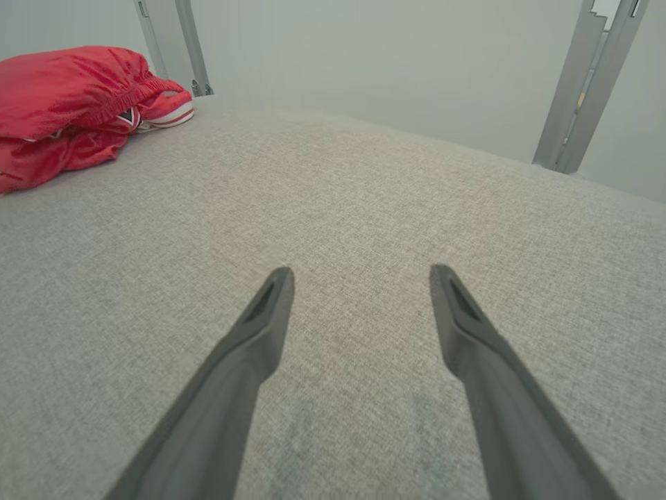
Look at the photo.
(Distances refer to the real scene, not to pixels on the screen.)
### I'm wondering how far the spot at pixel [349, 282] is from the spot at pixel [425, 470]. Reply in plain English.
~9.7 cm

### I'm wondering how far the spot at pixel [334, 340] is from the spot at pixel [342, 362]. Reply in plain English.
~1.3 cm

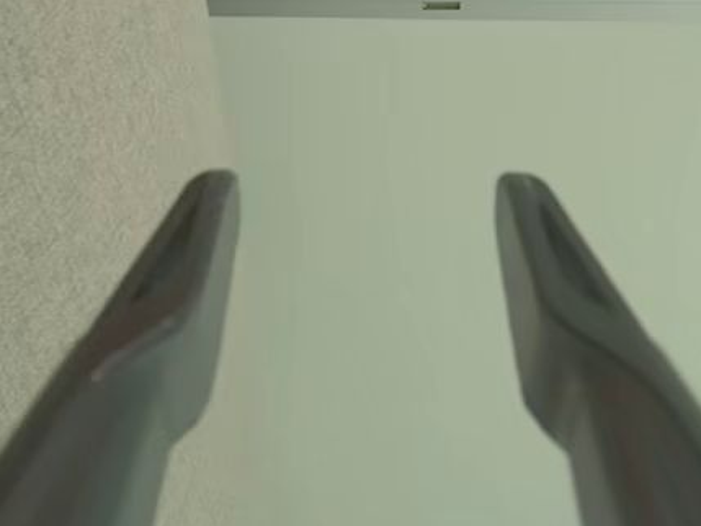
### I'm wondering how far the spot at pixel [633, 131] is from the spot at pixel [87, 428]. Reply in plain English.
~77.8 cm

### I'm wondering how far the spot at pixel [461, 387] is from the spot at pixel [535, 471]. Reply in plain English.
~19.7 cm

